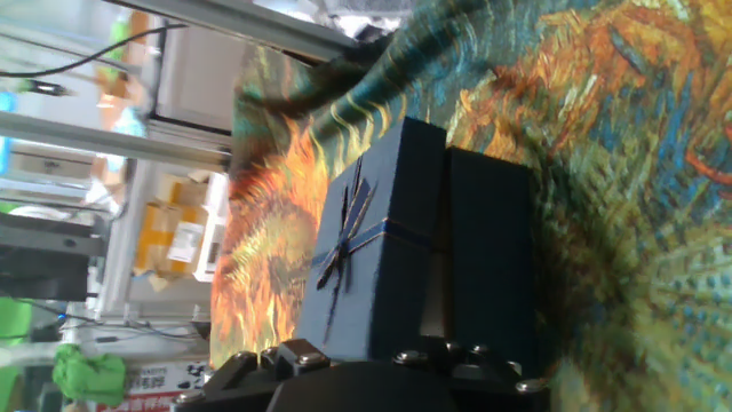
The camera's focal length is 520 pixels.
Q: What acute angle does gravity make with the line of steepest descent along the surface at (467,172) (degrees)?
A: 3°
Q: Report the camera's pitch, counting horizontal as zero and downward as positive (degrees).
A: 35°
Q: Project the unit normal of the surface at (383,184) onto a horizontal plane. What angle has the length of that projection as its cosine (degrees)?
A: 76°
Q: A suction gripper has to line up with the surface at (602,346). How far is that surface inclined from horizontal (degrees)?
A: 0°
